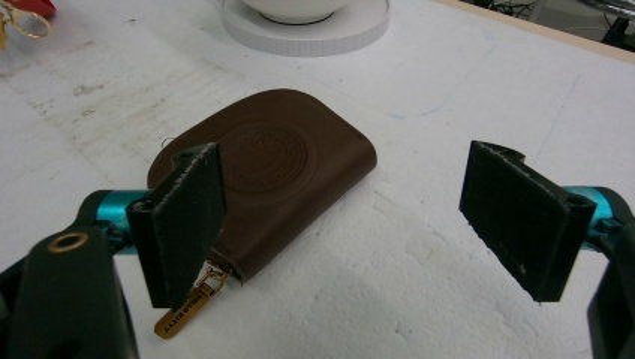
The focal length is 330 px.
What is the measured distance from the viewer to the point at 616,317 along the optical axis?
2.51 inches

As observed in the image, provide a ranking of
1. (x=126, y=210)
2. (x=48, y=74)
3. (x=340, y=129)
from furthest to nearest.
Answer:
(x=48, y=74) > (x=340, y=129) > (x=126, y=210)

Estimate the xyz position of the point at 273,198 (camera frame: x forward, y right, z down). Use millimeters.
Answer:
(152, -20, 8)

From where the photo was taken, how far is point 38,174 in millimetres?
190

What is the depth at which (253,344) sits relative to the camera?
135mm

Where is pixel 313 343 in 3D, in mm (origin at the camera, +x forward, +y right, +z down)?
(136, -1, 69)

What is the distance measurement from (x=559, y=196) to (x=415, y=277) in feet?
0.304

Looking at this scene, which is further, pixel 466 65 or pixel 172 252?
pixel 466 65

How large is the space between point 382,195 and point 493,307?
7.6 cm

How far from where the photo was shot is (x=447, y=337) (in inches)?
5.45

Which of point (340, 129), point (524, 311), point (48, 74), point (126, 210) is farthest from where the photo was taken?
point (48, 74)

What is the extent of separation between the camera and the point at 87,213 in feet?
0.256

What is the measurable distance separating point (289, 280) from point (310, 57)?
0.198 m

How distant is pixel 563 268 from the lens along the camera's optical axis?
0.076 m

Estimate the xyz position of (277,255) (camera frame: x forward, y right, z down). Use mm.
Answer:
(161, -19, 37)

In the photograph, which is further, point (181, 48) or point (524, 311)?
point (181, 48)

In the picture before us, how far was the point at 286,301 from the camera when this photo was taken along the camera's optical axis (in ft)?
0.481

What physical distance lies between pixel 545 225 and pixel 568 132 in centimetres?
19.7

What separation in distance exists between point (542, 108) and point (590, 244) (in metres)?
0.206

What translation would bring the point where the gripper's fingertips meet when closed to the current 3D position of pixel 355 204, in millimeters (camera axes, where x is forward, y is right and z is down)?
(70, 13, 5)

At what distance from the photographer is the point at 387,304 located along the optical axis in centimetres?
14.7

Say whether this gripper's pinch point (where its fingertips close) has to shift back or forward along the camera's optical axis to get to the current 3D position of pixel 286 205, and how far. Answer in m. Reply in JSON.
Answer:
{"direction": "forward", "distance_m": 0.039}

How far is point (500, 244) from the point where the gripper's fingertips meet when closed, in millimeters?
49

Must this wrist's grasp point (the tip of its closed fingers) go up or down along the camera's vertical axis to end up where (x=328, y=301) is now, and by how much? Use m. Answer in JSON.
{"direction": "down", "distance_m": 0.047}

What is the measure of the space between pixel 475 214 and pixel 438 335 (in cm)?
6.6

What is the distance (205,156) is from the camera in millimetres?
95

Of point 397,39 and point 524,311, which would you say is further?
point 397,39
